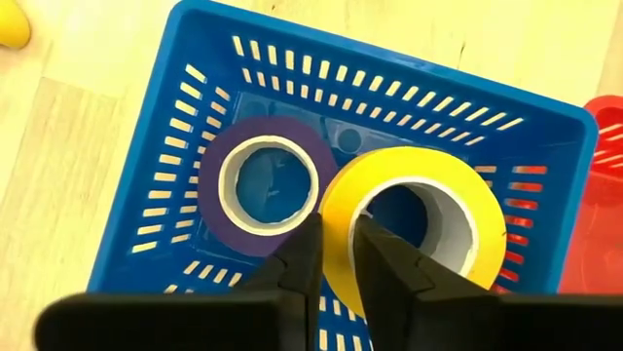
Question: Relative to my gripper, is the yellow tape roll at pixel (x=463, y=243) on the left or the right?
Answer: Right.

Question: Measured only along the gripper's pointing direction, how far away from the fingertips is the purple tape roll at pixel (x=254, y=238) in centimetres? Roughly is fine. Spell it out.
Answer: Two centimetres.

Question: What's the planar correction from the current tool axis to the purple tape roll at pixel (x=254, y=238) in centimetres? Roughly is fine. Spell it out.
Answer: Three centimetres left / two centimetres down.

